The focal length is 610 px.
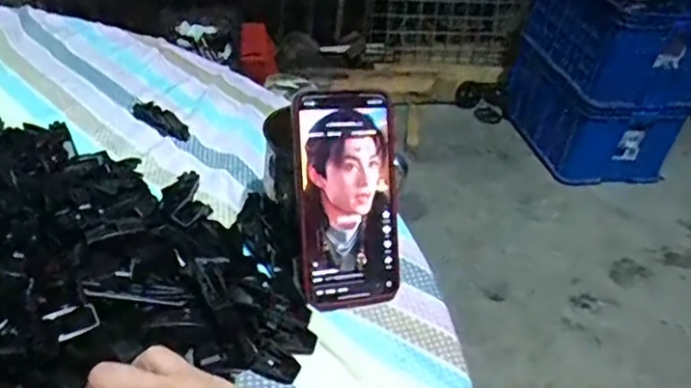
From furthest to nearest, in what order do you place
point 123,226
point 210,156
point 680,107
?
point 680,107 > point 210,156 > point 123,226

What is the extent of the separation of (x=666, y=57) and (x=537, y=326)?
3.452ft

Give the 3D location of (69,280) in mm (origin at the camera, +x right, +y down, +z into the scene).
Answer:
(-178, 56, 392)

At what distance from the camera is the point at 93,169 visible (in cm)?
46.7

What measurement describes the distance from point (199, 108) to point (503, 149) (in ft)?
6.908

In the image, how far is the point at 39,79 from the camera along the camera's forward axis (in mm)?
697

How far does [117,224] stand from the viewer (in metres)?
0.438

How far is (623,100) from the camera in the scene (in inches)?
87.70

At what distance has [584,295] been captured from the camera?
1796 millimetres

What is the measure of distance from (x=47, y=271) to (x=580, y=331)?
1.527m

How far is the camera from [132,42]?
80.6 centimetres

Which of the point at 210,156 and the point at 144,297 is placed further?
the point at 210,156

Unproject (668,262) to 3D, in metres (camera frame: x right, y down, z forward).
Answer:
(1.094, 0.231, 2.057)

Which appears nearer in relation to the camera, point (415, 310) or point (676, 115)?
point (415, 310)

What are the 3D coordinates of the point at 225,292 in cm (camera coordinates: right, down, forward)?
(-8.3, 6.8, 41.7)

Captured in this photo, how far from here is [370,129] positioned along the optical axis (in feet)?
1.508

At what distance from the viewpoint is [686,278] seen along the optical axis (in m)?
2.016

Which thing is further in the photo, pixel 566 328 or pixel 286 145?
pixel 566 328

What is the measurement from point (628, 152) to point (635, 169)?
183 mm

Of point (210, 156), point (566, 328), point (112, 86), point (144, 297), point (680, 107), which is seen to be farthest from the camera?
point (680, 107)

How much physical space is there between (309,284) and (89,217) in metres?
0.165

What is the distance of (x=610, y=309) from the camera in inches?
70.57

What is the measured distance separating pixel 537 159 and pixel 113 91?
214.0cm
